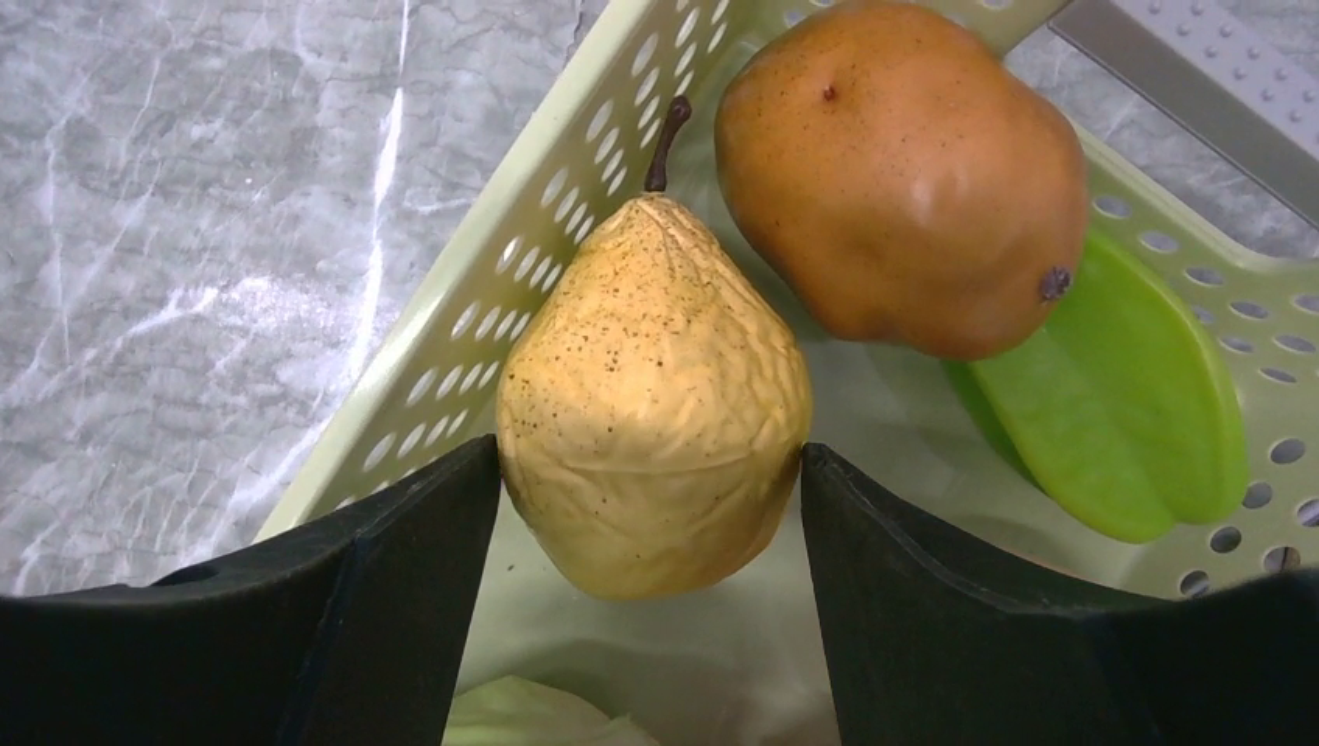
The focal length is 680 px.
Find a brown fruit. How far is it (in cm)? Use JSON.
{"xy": [899, 162], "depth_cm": 12.3}
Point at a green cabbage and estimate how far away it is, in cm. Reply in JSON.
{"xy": [515, 714], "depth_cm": 16.1}
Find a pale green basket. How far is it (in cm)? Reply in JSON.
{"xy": [666, 47], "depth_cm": 13.3}
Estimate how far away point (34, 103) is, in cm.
18.5
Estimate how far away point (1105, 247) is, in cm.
15.0
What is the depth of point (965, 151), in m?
0.12
